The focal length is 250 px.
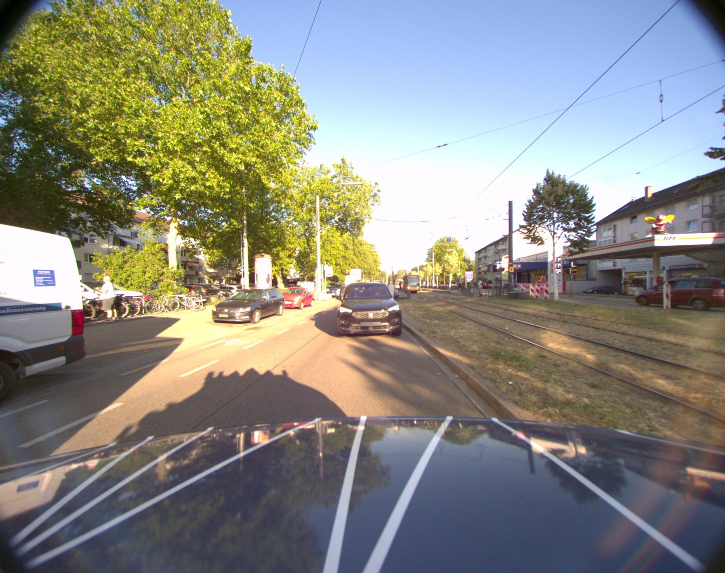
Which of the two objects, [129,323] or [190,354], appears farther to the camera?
[129,323]

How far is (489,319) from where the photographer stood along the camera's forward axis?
431 inches

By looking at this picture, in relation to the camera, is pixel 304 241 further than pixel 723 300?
Yes

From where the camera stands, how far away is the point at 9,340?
11.6 ft

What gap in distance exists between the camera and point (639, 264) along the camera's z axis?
36927mm

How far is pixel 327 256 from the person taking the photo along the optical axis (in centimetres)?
5664

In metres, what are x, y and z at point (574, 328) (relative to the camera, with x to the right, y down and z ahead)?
(6.94, 1.30, 8.39)

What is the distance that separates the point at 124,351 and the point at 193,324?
13.4ft

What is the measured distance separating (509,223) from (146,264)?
26472mm

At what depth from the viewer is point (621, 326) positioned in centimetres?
857

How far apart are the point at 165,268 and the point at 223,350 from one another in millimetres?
11514

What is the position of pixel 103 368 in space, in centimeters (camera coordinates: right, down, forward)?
(-559, 169, 547)

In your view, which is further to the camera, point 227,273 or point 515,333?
point 227,273

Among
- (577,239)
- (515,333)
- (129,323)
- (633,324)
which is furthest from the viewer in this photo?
(577,239)

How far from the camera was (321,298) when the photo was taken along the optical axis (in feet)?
93.8

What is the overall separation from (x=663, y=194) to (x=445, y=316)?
48347 millimetres

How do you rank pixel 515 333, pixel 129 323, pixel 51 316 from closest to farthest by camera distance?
pixel 51 316 → pixel 515 333 → pixel 129 323

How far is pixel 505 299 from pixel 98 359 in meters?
23.4

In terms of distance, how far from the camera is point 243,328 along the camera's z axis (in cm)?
1030

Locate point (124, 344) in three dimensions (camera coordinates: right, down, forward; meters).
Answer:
(-6.83, 1.57, 7.26)

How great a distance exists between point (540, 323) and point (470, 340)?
4.90m

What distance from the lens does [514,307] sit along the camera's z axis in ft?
50.2

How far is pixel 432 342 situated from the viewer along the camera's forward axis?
22.2ft
